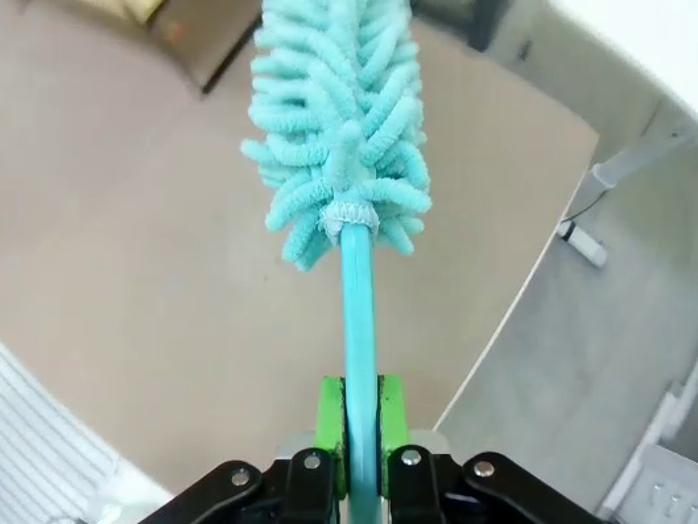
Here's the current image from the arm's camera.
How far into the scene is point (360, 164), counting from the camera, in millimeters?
142 millimeters
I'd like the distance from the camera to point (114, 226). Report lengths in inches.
19.2 inches
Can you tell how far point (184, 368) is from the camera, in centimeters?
46.8 centimeters
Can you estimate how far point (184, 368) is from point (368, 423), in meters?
0.390 meters
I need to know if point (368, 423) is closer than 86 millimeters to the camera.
no
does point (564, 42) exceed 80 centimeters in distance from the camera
yes
